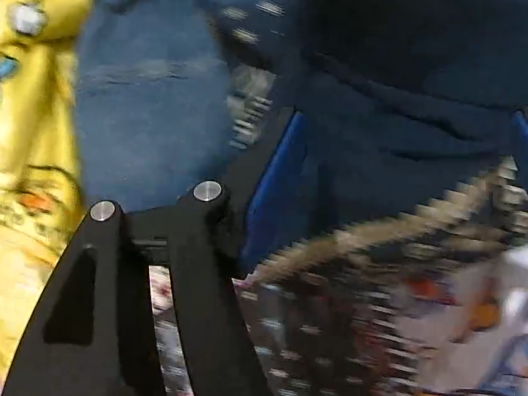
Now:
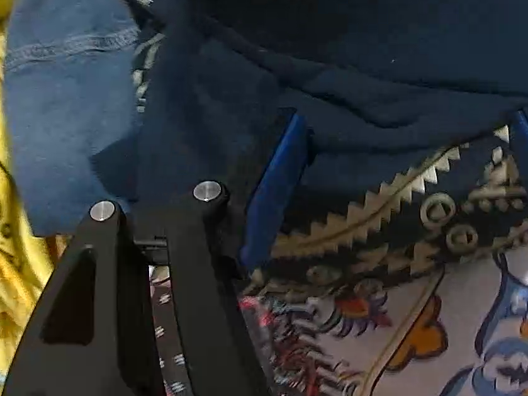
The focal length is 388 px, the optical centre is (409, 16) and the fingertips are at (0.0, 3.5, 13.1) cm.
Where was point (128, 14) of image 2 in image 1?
[216, 47]
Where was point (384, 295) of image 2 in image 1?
[449, 279]
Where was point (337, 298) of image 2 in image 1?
[407, 284]
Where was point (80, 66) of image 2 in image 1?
[157, 90]
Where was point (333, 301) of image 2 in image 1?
[405, 287]
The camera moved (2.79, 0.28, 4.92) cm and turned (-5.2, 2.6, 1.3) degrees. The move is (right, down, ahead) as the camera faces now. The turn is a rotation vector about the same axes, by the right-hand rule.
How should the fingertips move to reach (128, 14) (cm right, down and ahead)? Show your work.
Same point in image 1: (216, 47)
Lens distortion: too large to triangulate
Depth: about 25.5 cm
Right of the camera: about -22.9 cm
Down from the camera: about -0.2 cm
Offset = (right, down, depth) - fingertips = (-22.9, -0.2, 25.5) - (0.0, 3.5, 13.1) = (-22.9, -3.7, 12.4) cm
Between the fingers? no
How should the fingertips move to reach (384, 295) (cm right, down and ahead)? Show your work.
Same point in image 1: (449, 279)
Lens distortion: noticeable, but triangulation still works here
Corrected for the turn = (449, 279) rotated by (5.2, -2.6, -1.3) degrees = (435, 229)
Disparity in y = 229 - 295 = -66 px
Pixels from centre = 229 - 16 = 213 px
Depth = (focal length * move down - pixels from centre * move ahead) / disparity = (388 * 0.28 - 213 * 4.92) / (-66) = (108.64 - 1047.96) / (-66) = -939.32 / (-66) = 14.2 cm
Right of the camera: about -1.2 cm
Down from the camera: about 12.6 cm
Offset = (right, down, depth) - fingertips = (-1.2, 12.6, 14.2) - (0.0, 3.5, 13.1) = (-1.2, 9.1, 1.1) cm
Between the fingers? no
